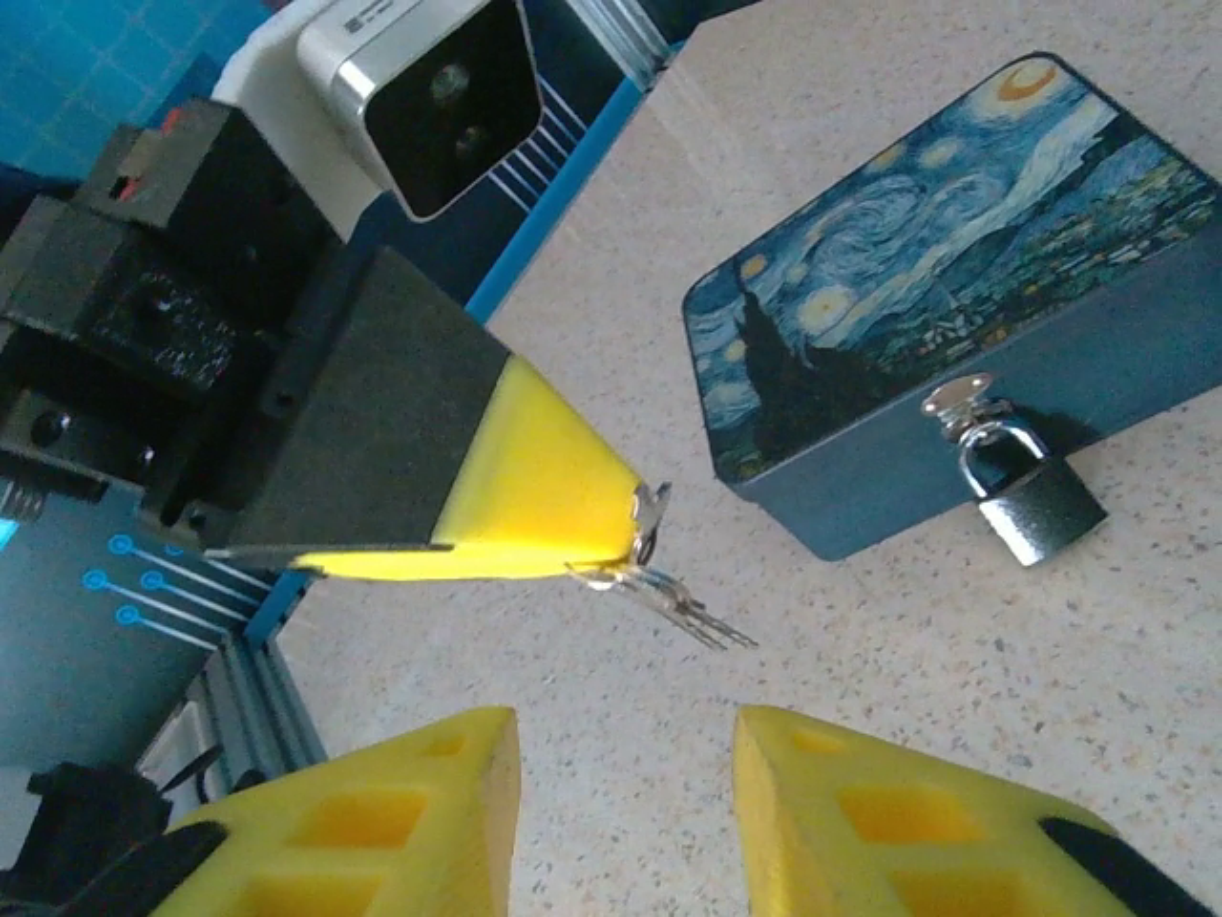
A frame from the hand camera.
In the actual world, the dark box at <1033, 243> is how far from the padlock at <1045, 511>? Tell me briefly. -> Just about 8.8 cm.
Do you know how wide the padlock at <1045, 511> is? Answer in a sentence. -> It measures about 3.0 cm.
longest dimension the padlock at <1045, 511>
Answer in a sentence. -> I'd guess 5.1 cm.
